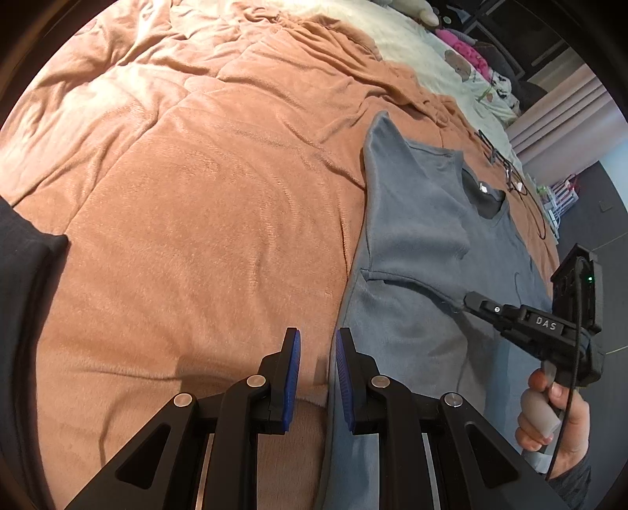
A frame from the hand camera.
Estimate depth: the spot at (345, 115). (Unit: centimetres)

27.8 cm.

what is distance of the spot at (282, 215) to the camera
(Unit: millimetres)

196 mm.

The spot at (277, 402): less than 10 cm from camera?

Yes.

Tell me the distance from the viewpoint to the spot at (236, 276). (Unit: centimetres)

16.4 cm.

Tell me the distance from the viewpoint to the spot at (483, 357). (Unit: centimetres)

24.2 cm.

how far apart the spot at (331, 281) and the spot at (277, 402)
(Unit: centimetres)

13.3 cm.

